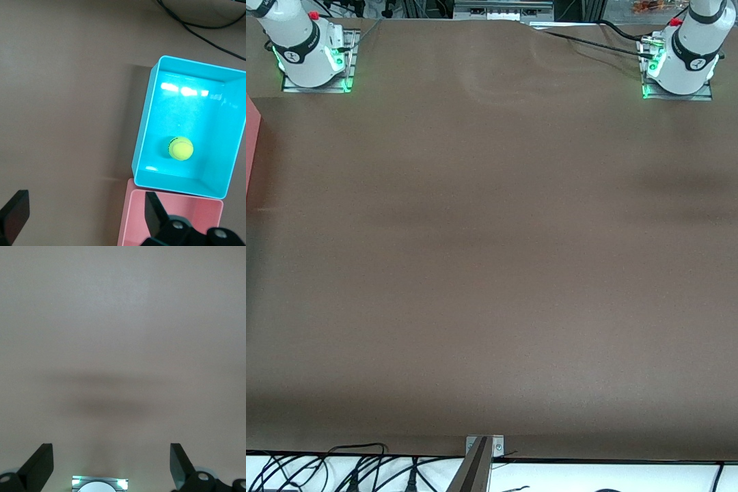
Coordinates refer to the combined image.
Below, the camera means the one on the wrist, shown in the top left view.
**How much distance lies between the blue bin at [144, 128] and the ball at [181, 149], point to point (m)?**
That's roughly 0.121 m.

**Does the width of the ball at [181, 149] exceed 0.2 m? Answer yes or no.**
no

**How far is the ball at [181, 149] from me, looking through this camera (m)?**
The depth is 0.517 m.

